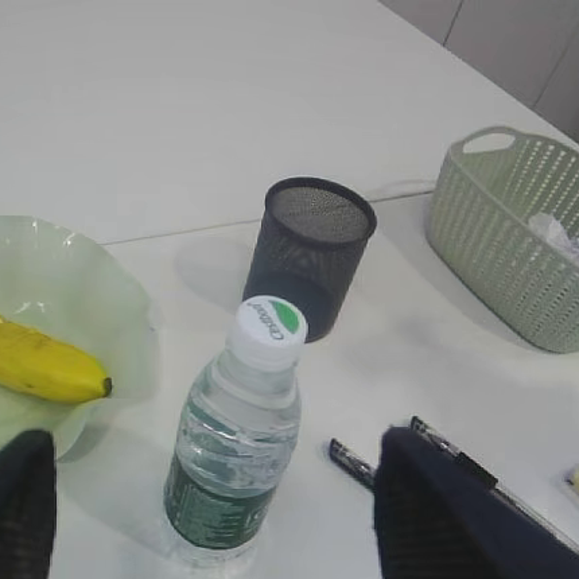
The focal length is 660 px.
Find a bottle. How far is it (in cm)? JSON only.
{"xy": [237, 431], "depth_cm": 30.1}
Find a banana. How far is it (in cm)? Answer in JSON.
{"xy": [12, 356], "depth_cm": 42.2}
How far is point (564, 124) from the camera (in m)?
1.778
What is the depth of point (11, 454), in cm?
10.6
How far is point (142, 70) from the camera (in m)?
0.825
